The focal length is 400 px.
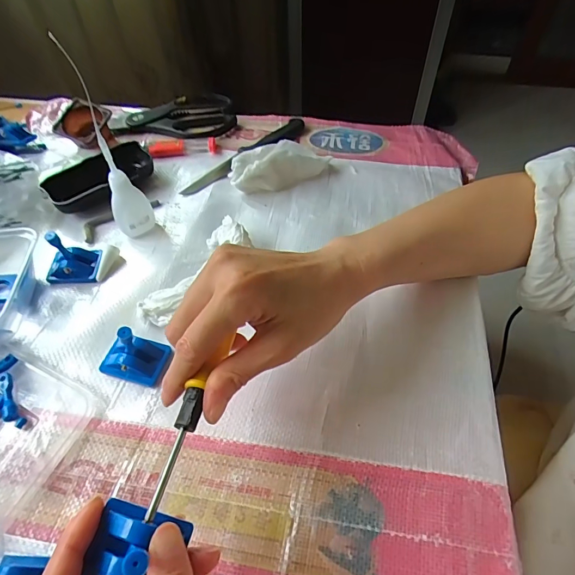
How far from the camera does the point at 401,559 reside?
22.8 cm

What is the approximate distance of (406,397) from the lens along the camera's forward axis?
0.289 metres

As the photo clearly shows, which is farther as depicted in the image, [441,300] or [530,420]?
[530,420]

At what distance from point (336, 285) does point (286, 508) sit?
139mm

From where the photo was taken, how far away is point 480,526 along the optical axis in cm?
23.6

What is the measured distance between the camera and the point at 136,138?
0.502 metres

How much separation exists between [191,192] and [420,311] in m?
0.263

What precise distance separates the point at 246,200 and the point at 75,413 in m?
0.248

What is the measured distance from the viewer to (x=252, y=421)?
281 millimetres

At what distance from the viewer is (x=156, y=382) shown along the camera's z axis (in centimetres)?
30.0

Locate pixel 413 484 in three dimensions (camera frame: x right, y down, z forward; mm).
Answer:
(78, 122, 250)

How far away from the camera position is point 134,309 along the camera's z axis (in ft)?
1.078

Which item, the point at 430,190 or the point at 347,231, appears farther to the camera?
the point at 430,190

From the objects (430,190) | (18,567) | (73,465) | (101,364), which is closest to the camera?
(18,567)

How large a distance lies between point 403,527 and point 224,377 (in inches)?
5.43

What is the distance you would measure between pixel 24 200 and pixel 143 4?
107.1cm

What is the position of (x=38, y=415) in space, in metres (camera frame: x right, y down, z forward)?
(-0.177, 0.091, 0.287)

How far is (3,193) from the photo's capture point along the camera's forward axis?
403 millimetres

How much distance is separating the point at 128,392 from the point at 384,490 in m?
0.189

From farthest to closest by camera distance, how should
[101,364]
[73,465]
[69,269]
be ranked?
[69,269], [101,364], [73,465]

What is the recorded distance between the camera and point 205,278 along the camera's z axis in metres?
0.232

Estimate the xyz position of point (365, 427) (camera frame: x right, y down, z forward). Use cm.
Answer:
(5.3, 9.5, 27.6)

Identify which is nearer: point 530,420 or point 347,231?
point 347,231
